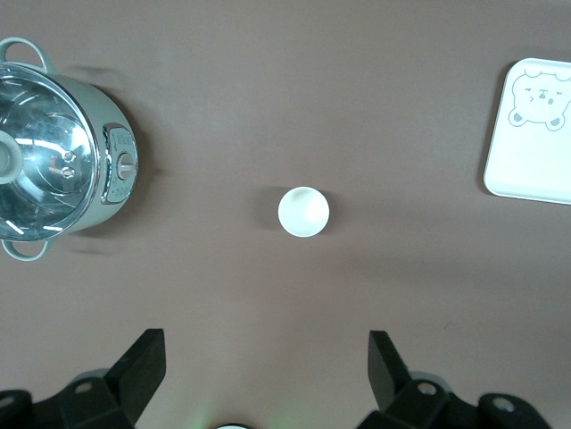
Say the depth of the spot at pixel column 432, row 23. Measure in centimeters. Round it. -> 55 cm
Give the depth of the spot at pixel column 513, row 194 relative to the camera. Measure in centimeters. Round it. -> 58 cm
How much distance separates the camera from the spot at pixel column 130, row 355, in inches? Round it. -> 5 in
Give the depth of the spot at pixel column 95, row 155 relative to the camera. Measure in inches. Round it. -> 18 in
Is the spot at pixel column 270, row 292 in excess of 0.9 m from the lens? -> no
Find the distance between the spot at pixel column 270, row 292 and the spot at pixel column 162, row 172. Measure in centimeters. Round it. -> 29 cm
